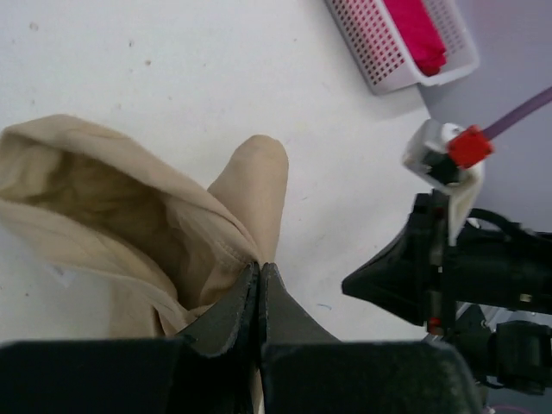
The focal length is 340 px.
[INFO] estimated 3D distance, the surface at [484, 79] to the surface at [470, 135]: 22.8in.
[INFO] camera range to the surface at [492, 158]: 27.1in.
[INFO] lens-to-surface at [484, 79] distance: 25.9in.
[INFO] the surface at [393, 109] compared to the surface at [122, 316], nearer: The surface at [122, 316].
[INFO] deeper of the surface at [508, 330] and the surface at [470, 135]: The surface at [508, 330].
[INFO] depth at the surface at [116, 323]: 11.8in.
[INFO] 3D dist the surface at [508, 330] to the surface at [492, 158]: 14.8in.
